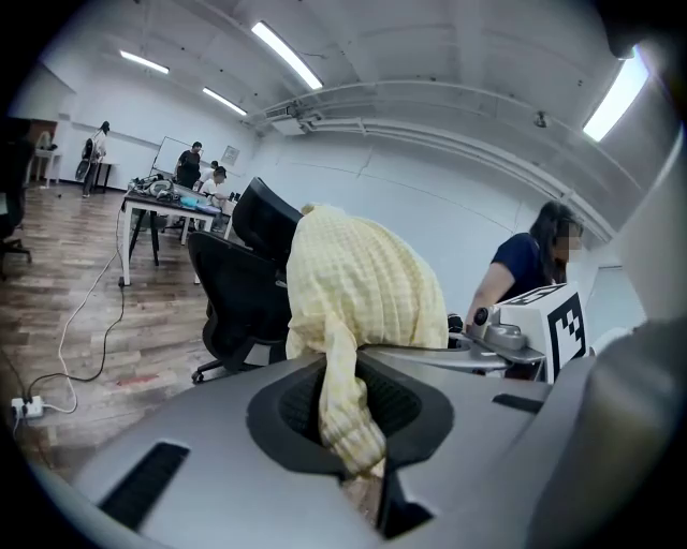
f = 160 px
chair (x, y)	(242, 305)
